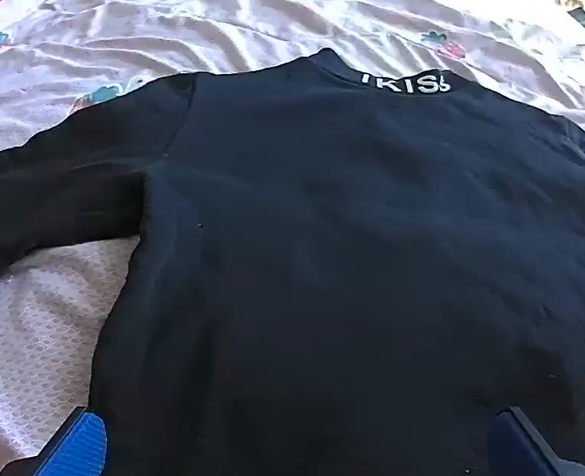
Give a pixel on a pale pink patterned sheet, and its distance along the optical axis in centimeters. (218, 28), 46.2 cm
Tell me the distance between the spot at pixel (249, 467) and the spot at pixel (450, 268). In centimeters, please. The spot at pixel (249, 467) and the spot at pixel (450, 268) sit about 15.8 cm from each other.
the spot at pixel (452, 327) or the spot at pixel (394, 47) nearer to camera Of the spot at pixel (452, 327) and the spot at pixel (394, 47), the camera is closer to the spot at pixel (452, 327).
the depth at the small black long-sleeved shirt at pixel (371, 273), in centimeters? In camera coordinates, the small black long-sleeved shirt at pixel (371, 273) has a depth of 25.3 cm.
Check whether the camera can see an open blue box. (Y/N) N
